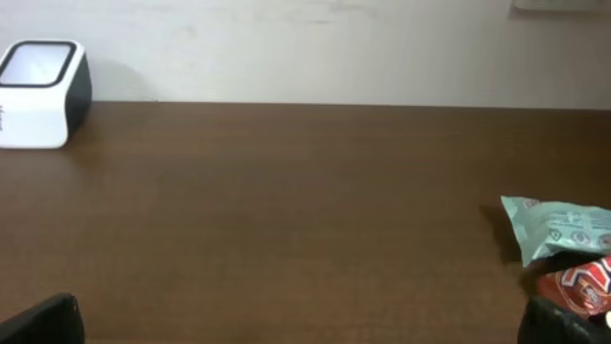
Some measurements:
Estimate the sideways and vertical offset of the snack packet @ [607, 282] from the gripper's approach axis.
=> Move 20.3 cm to the right and 12.7 cm down.
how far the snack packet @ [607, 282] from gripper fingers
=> It measures 28.9 cm.
